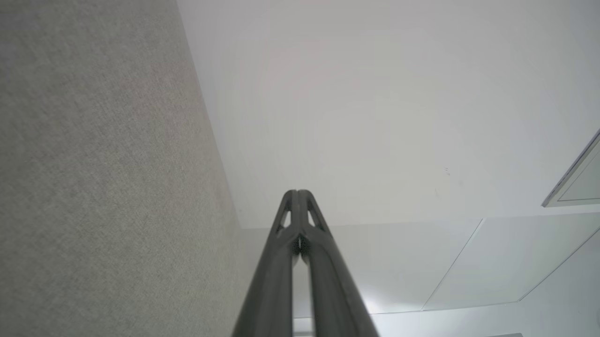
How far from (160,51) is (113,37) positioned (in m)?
0.074

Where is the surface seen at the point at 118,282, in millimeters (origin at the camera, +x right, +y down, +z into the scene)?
(-150, 102, 186)

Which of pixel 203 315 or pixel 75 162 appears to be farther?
pixel 203 315

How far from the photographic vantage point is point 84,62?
163 mm

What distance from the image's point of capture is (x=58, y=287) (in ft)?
0.451

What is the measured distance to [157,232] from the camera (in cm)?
23.8

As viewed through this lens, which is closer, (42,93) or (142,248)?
(42,93)

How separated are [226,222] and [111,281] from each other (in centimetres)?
30.2

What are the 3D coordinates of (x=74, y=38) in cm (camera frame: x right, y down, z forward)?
(-15.8, -8.6, 15.5)

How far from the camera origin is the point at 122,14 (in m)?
0.203

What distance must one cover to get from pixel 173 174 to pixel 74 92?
0.137 meters

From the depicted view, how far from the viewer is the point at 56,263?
137 mm

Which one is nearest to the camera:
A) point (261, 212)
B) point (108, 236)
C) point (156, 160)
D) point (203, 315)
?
point (108, 236)

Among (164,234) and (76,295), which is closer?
(76,295)

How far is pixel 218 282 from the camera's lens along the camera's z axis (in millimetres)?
407

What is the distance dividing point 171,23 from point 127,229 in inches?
10.11

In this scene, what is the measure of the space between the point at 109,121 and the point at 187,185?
143 millimetres

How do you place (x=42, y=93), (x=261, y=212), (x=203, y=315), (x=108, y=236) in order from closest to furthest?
(x=42, y=93) → (x=108, y=236) → (x=203, y=315) → (x=261, y=212)

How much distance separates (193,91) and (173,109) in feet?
0.267

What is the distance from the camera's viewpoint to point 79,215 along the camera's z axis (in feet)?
0.506

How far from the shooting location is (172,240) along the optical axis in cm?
26.6

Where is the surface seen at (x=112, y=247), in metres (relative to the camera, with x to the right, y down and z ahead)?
(-0.150, 0.070, 0.180)

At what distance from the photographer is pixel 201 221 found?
1.137 ft
